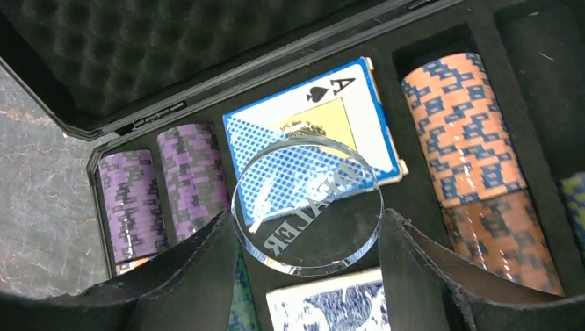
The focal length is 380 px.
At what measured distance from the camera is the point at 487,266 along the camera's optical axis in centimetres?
16.0

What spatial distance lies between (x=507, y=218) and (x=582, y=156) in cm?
6.1

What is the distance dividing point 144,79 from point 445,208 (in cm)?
20.6

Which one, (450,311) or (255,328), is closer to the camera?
(450,311)

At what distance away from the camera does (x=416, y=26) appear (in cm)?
19.4

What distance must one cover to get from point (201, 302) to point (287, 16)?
17.7cm

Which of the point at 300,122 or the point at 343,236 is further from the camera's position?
the point at 300,122

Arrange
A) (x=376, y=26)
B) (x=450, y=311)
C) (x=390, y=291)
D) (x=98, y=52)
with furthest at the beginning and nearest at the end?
(x=98, y=52)
(x=376, y=26)
(x=390, y=291)
(x=450, y=311)

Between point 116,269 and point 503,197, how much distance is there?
226 millimetres

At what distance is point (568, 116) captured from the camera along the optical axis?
0.181m

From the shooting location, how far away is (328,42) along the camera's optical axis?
0.211 metres

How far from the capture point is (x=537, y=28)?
0.622 feet

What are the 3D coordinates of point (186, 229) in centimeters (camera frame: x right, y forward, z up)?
(-6.0, 22.1, -3.7)

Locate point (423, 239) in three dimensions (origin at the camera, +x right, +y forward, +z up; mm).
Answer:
(37, 105, -21)

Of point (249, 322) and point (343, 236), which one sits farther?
point (249, 322)

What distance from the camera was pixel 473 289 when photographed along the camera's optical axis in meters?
0.069

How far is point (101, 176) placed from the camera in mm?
253

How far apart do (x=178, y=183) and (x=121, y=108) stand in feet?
0.285

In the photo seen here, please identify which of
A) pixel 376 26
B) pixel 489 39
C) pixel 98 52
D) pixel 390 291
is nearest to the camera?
pixel 390 291

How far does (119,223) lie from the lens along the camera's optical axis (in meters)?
0.242

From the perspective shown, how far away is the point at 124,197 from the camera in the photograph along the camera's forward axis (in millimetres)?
243

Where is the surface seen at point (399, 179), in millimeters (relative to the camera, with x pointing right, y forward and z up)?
(53, 187, -7)

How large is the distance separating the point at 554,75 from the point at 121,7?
0.247 m
